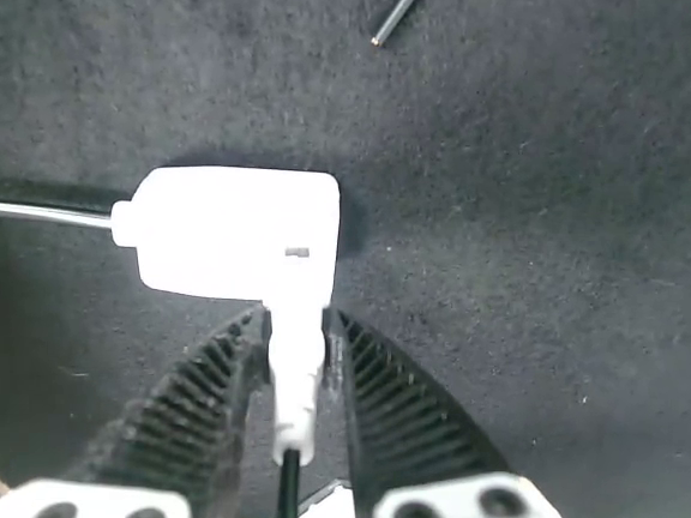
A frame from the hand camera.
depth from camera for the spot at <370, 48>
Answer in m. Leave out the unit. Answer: 0.123
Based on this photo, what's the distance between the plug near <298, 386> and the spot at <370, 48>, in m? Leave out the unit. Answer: 0.077
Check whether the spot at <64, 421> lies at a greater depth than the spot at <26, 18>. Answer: yes
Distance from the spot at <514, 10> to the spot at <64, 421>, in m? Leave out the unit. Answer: 0.191
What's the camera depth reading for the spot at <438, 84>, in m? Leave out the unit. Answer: 0.127
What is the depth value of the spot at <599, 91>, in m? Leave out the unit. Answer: 0.127
